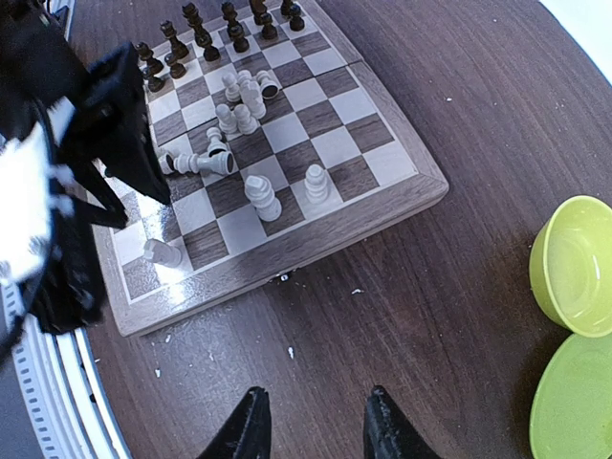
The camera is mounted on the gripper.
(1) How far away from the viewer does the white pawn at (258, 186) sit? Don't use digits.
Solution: Twenty centimetres.
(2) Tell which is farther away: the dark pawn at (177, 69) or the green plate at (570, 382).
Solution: The dark pawn.
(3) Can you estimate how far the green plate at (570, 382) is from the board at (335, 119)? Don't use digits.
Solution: Thirty-two centimetres.
